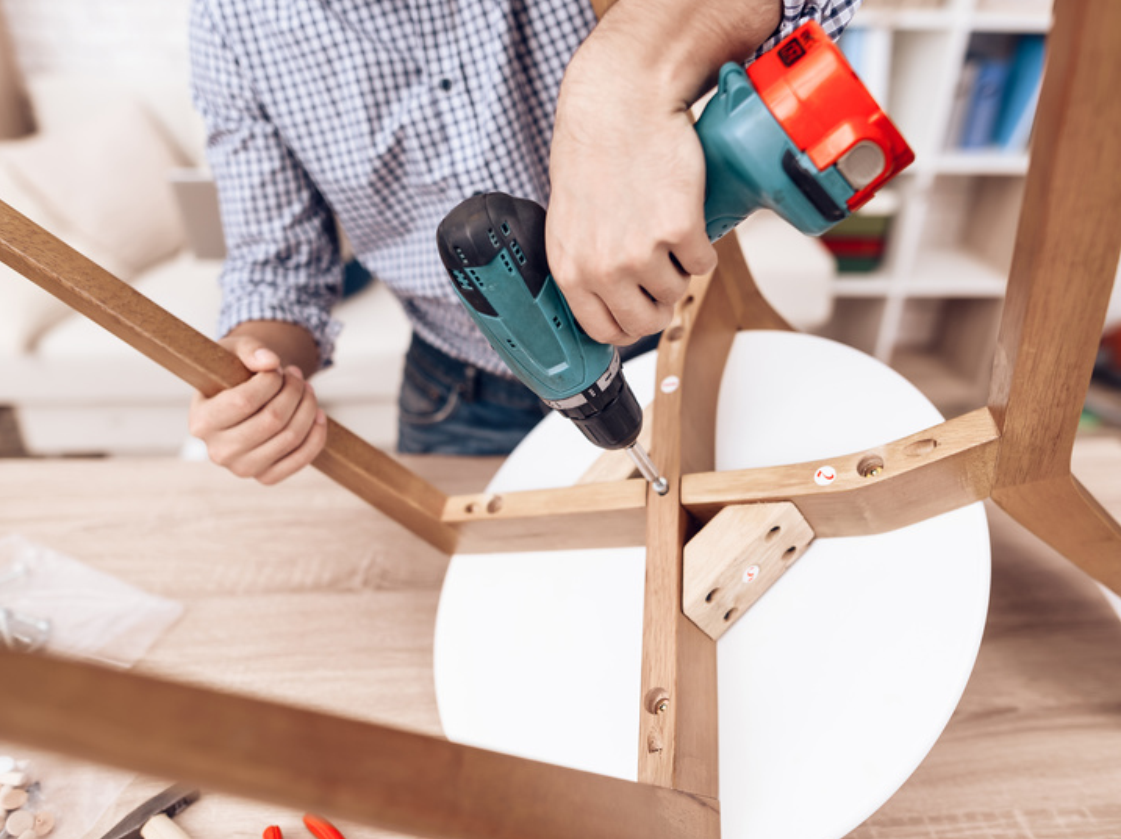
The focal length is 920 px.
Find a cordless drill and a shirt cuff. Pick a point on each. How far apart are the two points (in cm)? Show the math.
Cordless drill: at (748, 167), depth ≈ 44.4 cm
Shirt cuff: at (282, 313), depth ≈ 75.4 cm
Difference in the image plane ≈ 32.0 cm
Depth difference = 75.4 − 44.4 = 31.0 cm
Distance = √(difference in the image plane² + depth difference²) = √(32.0² + 31.0²) = 44.6 cm
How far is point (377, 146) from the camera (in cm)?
74.1
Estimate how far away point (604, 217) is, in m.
0.448
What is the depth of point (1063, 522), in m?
0.474
